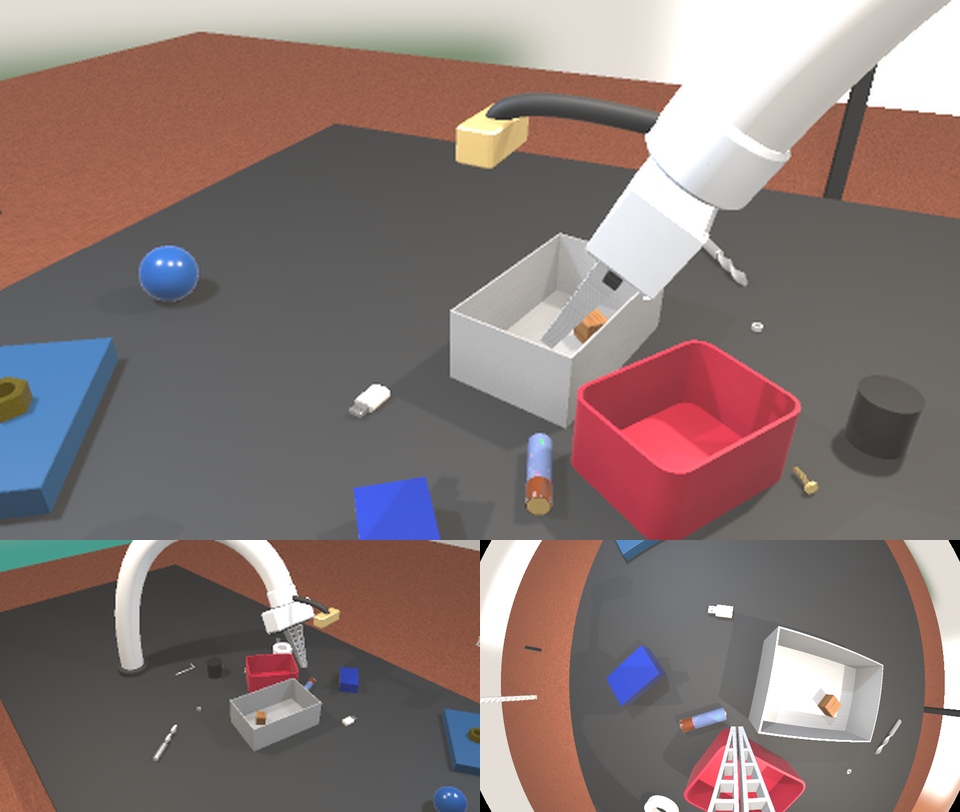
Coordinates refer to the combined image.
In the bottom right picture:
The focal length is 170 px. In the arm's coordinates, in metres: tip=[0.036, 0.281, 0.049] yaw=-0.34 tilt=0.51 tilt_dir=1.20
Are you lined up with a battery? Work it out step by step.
Battery: pixel (703, 720)
Going straight down, the gripper lands at: (731, 711)
Gap right in the picture ≈ -0.038 m
Gap up in the picture ≈ -0.009 m
Picture right, in the arm's axes = (cos(yaw), sin(yaw)) = (cos(-0.34), sin(-0.34)) = (0.943, -0.333)
Picture up, in the arm's axes = (-sin(yaw), cos(yaw)) = (0.333, 0.943)
Move = gap right × picture right + gap up × picture up = -0.038 × (0.943, -0.333) + (-0.009) × (0.333, 0.943) = (-0.039, 0.004) m
Goal = tip + move = (0.036, 0.281) + (-0.039, 0.004) = (-0.003, 0.285) m
Distance to move = √((-0.039)² + 0.004²) = 0.039 m
Lined up (within 0.02 m)? 0.039 ≥ 0.02, so no
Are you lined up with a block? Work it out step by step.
Block: pixel (636, 675)
Going straight down, the gripper lands at: (731, 711)
Gap right in the picture ≈ -0.133 m
Gap up in the picture ≈ 0.048 m
Picture right, in the arm's axes = (cos(yaw), sin(yaw)) = (cos(-0.34), sin(-0.34)) = (0.943, -0.333)
Picture up, in the arm's axes = (-sin(yaw), cos(yaw)) = (0.333, 0.943)
Move = gap right × picture right + gap up × picture up = -0.133 × (0.943, -0.333) + 0.048 × (0.333, 0.943) = (-0.109, 0.090) m
Goal = tip + move = (0.036, 0.281) + (-0.109, 0.090) = (-0.073, 0.371) m
Distance to move = √((-0.109)² + 0.090²) = 0.141 m
Lined up (within 0.02 m)? 0.141 ≥ 0.02, so no
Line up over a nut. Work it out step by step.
Nut: pixel (848, 771)
Going straight down, the gripper lands at: (731, 711)
Gap right in the picture ≈ 0.245 m
Gap up in the picture ≈ -0.141 m
Picture right, in the arm's axes = (cos(yaw), sin(yaw)) = (cos(-0.34), sin(-0.34)) = (0.943, -0.333)
Picture up, in the arm's axes = (-sin(yaw), cos(yaw)) = (0.333, 0.943)
Move = gap right × picture right + gap up × picture up = 0.245 × (0.943, -0.333) + (-0.141) × (0.333, 0.943) = (0.184, -0.215) m
Goal = tip + move = (0.036, 0.281) + (0.184, -0.215) = (0.220, 0.066) m
Distance to move = √(0.184² + (-0.215)²) = 0.283 m
Lined up before moving (within 0.02 m)? 0.283 ≥ 0.02, so no
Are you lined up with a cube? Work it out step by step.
Cube: pixel (829, 705)
Going straight down, the gripper lands at: (731, 711)
Gap right in the picture ≈ 0.145 m
Gap up in the picture ≈ 0.008 m
Picture right, in the arm's axes = (cos(yaw), sin(yaw)) = (cos(-0.34), sin(-0.34)) = (0.943, -0.333)
Picture up, in the arm's axes = (-sin(yaw), cos(yaw)) = (0.333, 0.943)
Move = gap right × picture right + gap up × picture up = 0.145 × (0.943, -0.333) + 0.008 × (0.333, 0.943) = (0.139, -0.041) m
Goal = tip + move = (0.036, 0.281) + (0.139, -0.041) = (0.175, 0.240) m
Distance to move = √(0.139² + (-0.041)²) = 0.145 m
Lined up (within 0.02 m)? 0.145 ≥ 0.02, so no
